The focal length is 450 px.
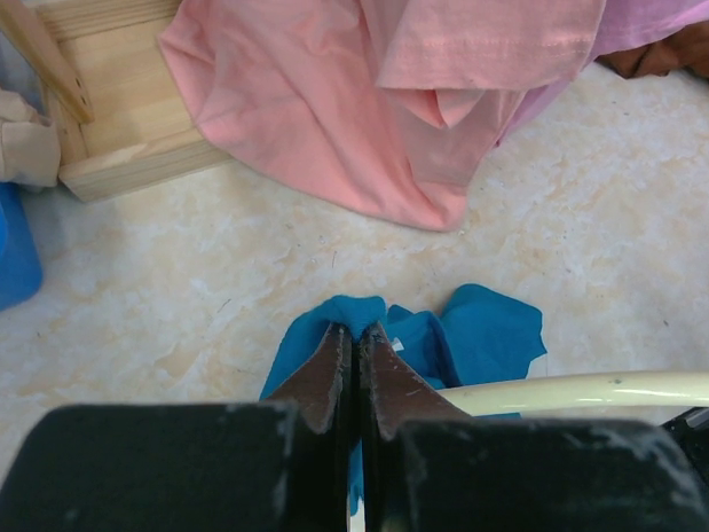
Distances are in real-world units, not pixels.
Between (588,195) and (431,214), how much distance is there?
20.9cm

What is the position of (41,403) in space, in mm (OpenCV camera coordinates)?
(-290, 127, 410)

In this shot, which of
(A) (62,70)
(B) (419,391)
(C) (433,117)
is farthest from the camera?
(A) (62,70)

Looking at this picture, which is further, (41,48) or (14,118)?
(41,48)

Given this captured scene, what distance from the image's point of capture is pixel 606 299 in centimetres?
49.2

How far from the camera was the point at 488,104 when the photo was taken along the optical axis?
13.67 inches

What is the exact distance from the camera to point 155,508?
0.03 metres

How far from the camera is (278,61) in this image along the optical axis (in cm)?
48.1

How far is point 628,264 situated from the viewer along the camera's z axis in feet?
1.67

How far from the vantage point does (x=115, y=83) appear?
52.5 centimetres

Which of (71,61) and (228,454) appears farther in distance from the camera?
(71,61)

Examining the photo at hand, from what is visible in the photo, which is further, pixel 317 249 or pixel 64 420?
pixel 317 249

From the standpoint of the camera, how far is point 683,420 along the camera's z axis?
456mm

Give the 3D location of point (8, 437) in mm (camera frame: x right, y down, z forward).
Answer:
(-312, 154, 399)

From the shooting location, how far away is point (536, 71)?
0.24 meters

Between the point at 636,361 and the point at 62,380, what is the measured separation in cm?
58.0

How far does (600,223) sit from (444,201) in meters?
0.20

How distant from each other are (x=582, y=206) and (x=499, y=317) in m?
0.20

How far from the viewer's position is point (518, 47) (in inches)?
9.15

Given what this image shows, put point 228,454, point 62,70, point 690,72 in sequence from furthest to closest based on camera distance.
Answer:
point 690,72, point 62,70, point 228,454

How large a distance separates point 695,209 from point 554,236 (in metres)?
0.19

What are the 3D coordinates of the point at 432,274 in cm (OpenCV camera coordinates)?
(8.4, 0.9, 48.4)

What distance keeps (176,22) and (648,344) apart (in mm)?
652
